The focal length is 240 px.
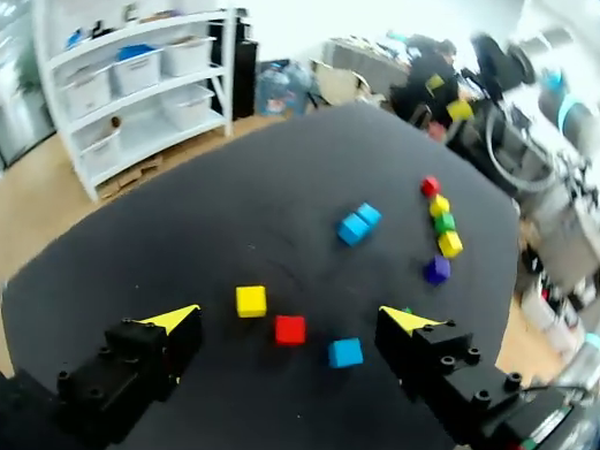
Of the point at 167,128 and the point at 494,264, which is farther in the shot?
the point at 167,128

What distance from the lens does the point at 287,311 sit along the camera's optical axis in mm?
289

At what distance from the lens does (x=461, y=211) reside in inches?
18.68

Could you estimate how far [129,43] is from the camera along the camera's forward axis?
93.7 centimetres

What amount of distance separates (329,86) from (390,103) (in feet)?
1.82

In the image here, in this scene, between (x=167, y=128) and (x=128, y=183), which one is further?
(x=167, y=128)

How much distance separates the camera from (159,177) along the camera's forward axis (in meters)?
0.39

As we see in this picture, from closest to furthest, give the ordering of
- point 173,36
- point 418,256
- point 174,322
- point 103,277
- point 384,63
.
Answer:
point 174,322
point 103,277
point 418,256
point 173,36
point 384,63

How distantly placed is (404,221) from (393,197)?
6.2 centimetres

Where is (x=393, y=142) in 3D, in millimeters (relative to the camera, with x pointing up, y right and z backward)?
(228, 261, -611)

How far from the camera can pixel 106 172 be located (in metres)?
1.10

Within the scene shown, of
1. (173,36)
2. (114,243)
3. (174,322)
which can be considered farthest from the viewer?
(173,36)

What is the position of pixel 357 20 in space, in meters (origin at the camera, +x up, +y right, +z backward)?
(2.698, 0.805, -2.286)

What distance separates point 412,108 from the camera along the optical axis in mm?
1588

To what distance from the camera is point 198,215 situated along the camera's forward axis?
357mm

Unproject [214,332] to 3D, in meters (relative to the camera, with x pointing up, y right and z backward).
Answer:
(-0.128, -0.100, -0.256)

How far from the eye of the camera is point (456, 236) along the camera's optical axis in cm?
37.6

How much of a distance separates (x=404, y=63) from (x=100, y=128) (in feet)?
8.60

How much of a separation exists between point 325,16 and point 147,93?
2222 millimetres

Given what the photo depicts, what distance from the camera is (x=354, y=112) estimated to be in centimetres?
69.6

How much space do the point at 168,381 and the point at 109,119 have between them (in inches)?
57.50

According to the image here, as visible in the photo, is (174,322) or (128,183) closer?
(174,322)

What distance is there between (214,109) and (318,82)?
81.7 centimetres
